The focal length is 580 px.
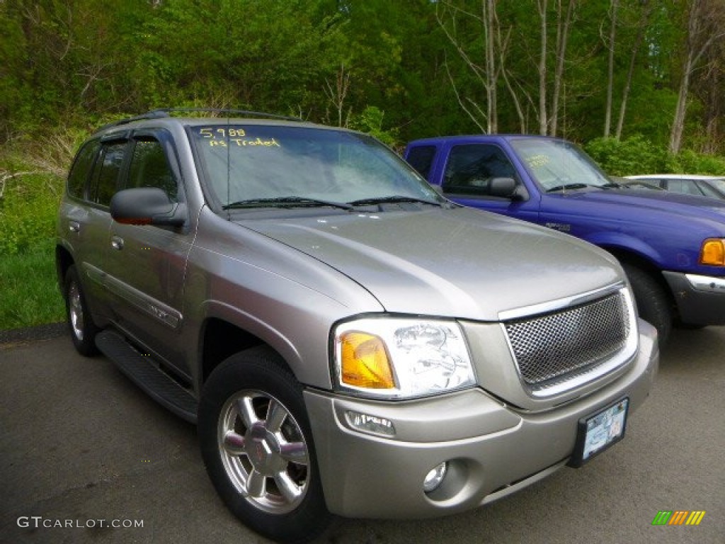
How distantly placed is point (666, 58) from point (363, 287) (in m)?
24.9

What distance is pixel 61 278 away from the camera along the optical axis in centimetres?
484

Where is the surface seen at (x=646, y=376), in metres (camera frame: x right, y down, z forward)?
(1.26, 0.46, 2.58)

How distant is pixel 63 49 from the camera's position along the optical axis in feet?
59.5

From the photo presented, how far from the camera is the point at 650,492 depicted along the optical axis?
2734mm

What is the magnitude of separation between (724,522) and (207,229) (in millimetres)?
2611

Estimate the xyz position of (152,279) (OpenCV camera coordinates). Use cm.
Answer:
(-109, 4, 302)

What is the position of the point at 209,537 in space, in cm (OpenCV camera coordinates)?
(-63, 110, 240)

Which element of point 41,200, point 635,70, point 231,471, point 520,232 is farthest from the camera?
point 635,70

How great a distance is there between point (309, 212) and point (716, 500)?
7.66ft

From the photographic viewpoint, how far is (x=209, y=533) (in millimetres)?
2430

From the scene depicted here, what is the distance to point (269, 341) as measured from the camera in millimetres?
2133

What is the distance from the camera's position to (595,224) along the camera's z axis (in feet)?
14.8

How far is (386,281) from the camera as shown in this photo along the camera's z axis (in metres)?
2.07

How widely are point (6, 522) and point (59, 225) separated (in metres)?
2.70

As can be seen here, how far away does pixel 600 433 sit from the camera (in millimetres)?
2275

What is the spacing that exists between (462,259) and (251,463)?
3.94 feet

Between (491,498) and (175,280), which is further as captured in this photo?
(175,280)

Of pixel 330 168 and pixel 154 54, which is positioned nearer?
pixel 330 168

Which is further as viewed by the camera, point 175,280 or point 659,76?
point 659,76

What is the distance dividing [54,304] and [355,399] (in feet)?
16.3

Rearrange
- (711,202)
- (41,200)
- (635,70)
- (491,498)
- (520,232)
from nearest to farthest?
(491,498) → (520,232) → (711,202) → (41,200) → (635,70)

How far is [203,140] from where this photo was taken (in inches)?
119
